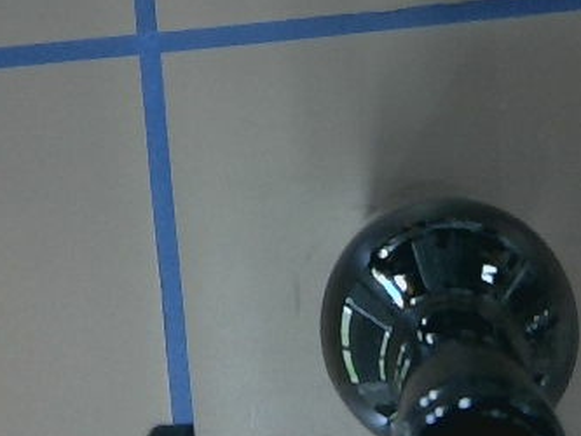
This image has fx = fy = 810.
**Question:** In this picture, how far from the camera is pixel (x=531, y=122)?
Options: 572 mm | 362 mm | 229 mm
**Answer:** 362 mm

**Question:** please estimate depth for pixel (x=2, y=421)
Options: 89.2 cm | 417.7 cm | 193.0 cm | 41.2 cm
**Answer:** 41.2 cm

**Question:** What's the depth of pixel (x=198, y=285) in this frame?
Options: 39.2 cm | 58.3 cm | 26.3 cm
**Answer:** 39.2 cm

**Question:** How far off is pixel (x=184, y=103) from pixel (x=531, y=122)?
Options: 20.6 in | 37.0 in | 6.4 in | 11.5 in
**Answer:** 6.4 in

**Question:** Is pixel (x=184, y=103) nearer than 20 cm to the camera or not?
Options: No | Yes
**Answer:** No

